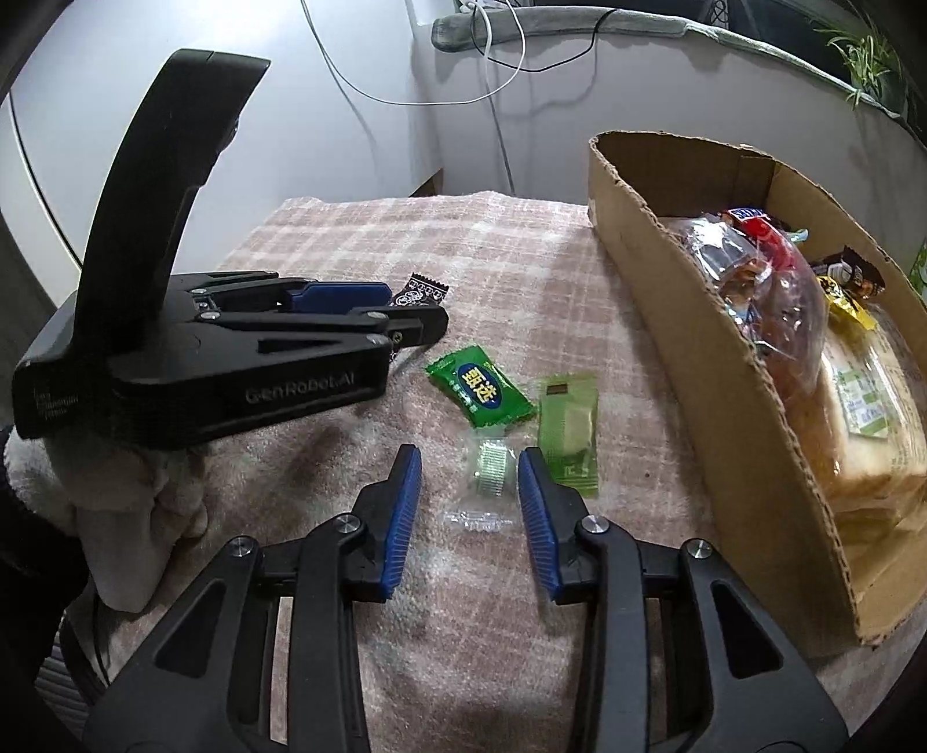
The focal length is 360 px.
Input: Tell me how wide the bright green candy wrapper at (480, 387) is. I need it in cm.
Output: about 2.2 centimeters
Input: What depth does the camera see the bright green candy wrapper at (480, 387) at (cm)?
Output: about 14.4 centimeters
